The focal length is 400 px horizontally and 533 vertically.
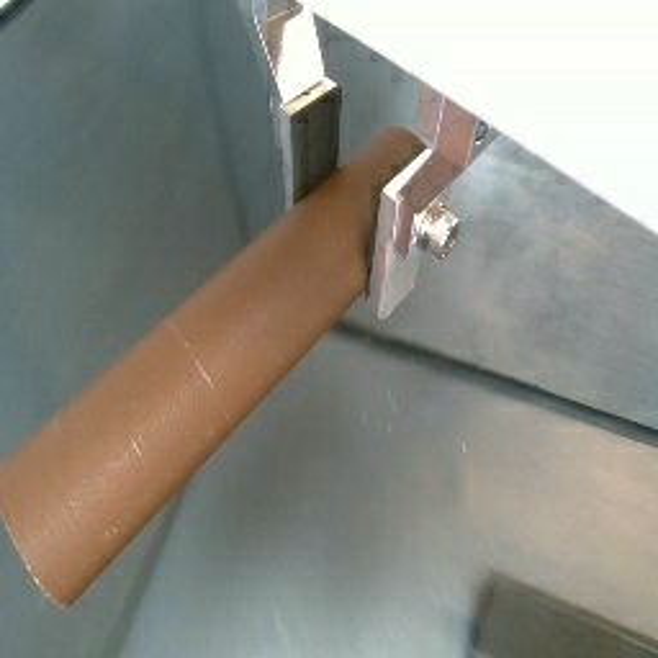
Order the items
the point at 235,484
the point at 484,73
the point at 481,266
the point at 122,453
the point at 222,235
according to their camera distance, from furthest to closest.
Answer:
the point at 222,235 → the point at 481,266 → the point at 235,484 → the point at 122,453 → the point at 484,73

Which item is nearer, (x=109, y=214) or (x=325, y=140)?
(x=325, y=140)

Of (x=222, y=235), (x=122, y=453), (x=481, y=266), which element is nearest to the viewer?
(x=122, y=453)

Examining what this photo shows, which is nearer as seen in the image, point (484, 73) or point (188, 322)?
point (484, 73)

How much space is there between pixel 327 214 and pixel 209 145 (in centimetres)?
22.4

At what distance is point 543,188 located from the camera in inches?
11.51

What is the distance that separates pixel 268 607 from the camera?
254mm

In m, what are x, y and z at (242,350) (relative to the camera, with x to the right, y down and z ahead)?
(-0.024, 0.004, 0.122)

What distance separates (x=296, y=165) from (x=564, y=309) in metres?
0.248

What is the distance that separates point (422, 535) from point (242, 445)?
0.448 ft

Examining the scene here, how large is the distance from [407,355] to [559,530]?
141 mm

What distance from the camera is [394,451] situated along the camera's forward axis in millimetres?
299

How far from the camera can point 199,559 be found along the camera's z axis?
0.874 feet

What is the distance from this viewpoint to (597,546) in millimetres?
270

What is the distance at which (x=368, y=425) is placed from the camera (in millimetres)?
308

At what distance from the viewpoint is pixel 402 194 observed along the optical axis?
0.117 meters

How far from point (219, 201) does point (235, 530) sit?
192 millimetres

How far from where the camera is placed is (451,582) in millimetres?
261

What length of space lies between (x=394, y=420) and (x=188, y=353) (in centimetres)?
22.0

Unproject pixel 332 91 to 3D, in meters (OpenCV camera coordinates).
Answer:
(0.004, -0.064, 0.142)

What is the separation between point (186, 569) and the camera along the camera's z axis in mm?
264

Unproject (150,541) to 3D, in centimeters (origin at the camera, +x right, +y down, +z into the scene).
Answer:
(-11.3, 10.4, 26.4)
